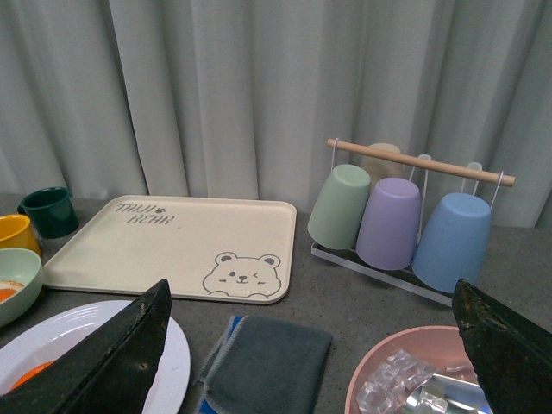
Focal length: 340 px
1. Which one is farther, camera-wise: the spot at pixel (132, 310) or the spot at pixel (303, 48)?
the spot at pixel (303, 48)
2. I need to know which is nearer the camera, the spot at pixel (191, 259) or the spot at pixel (136, 161).
the spot at pixel (191, 259)
3. What is the depth value of the spot at pixel (529, 192)?
60.6 cm
4. Please compute the straight-line distance between the spot at pixel (529, 192) and the spot at pixel (303, 48).
47.0 cm
5. Is the gap between the camera and the spot at pixel (166, 235) smaller than 30 cm? (Y/N)
N
6. Less than 40 cm between the lens and the spot at pixel (500, 110)? (Y/N)
N
